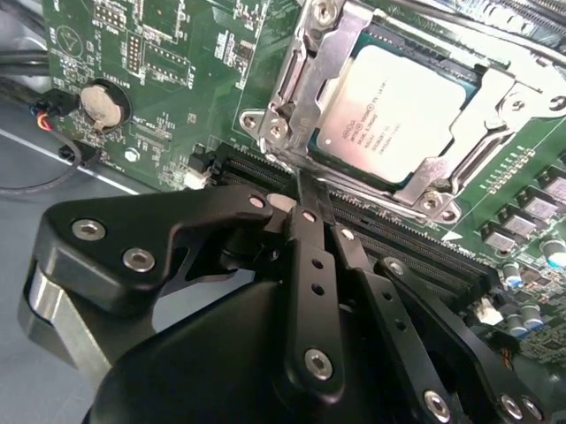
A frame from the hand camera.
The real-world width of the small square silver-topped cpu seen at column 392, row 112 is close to 4.5 centimetres.
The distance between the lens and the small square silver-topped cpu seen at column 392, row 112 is 12.4 centimetres.
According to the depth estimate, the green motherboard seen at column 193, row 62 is 14.0 centimetres from the camera.
